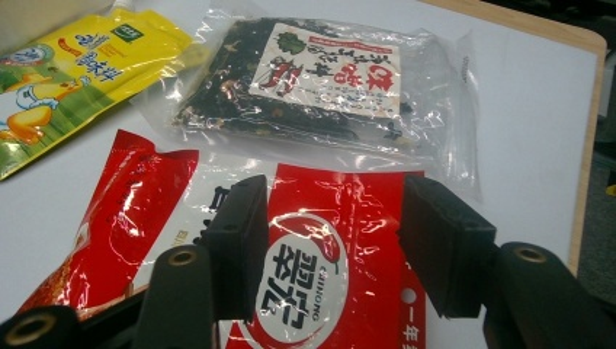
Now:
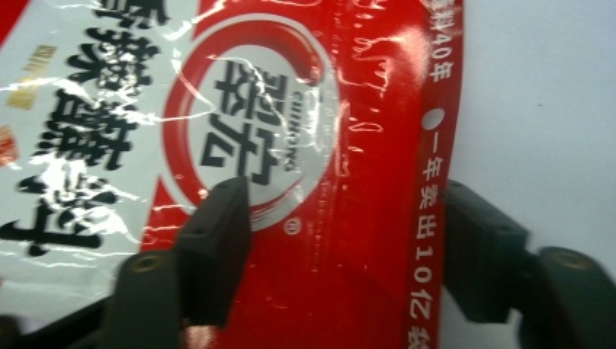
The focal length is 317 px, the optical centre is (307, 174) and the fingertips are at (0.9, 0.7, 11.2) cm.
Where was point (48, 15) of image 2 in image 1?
[185, 209]
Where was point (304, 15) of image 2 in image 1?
[330, 216]
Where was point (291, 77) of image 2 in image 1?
[319, 257]
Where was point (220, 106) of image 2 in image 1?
[274, 273]
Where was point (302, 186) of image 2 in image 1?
[322, 332]
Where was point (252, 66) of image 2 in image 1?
[296, 248]
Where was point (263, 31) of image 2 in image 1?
[305, 225]
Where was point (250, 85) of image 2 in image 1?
[294, 260]
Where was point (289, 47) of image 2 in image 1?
[320, 237]
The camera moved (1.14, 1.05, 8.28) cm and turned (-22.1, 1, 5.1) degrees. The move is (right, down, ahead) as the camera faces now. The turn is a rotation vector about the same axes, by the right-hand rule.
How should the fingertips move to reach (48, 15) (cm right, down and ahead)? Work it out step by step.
Same point in image 1: (185, 209)
Lens distortion: small
Without the rotation = (185, 209) rotated by (22.1, -1, -5.1) degrees = (173, 96)
Shift in x = 173 - 48 = 125 px
Pixels from centre = 173 - 307 = -134 px
Depth = (focal length · move right - pixels from centre · move ahead) / shift = (317 · 1.14 - (-134) · 8.28) / 125 = (361.38 - (-1109.52)) / 125 = 1470.9 / 125 = 11.8 cm
Right of the camera = (x - centre x) · depth / focal length = (48 - 307) · 11.8 / 317 = -9.6 cm
Down from the camera = (y - centre y) · depth / focal length = (15 - 174) · 11.8 / 317 = -5.9 cm
Offset = (right, down, depth) - fingertips = (-9.6, -5.9, 11.8) - (0.9, 0.7, 11.2) = (-10.5, -6.6, 0.6) cm
Between the fingers? no
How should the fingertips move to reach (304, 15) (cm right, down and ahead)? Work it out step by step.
Same point in image 1: (330, 216)
Lens distortion: small
Without the rotation = (330, 216) rotated by (22.1, -1, -5.1) degrees = (323, 90)
Shift in y = 90 - 15 = 75 px
Pixels from centre = 90 - 174 = -84 px
Depth = (focal length · move down - pixels from centre · move ahead) / shift = (317 · 1.05 - (-84) · 8.28) / 75 = (332.85 - (-695.52)) / 75 = 1028.37 / 75 = 13.7 cm
Right of the camera = (x - centre x) · depth / focal length = (304 - 307) · 13.7 / 317 = -0.1 cm
Down from the camera = (y - centre y) · depth / focal length = (15 - 174) · 13.7 / 317 = -6.9 cm
Offset = (right, down, depth) - fingertips = (-0.1, -6.9, 13.7) - (0.9, 0.7, 11.2) = (-1.0, -7.6, 2.5) cm
Between the fingers? no
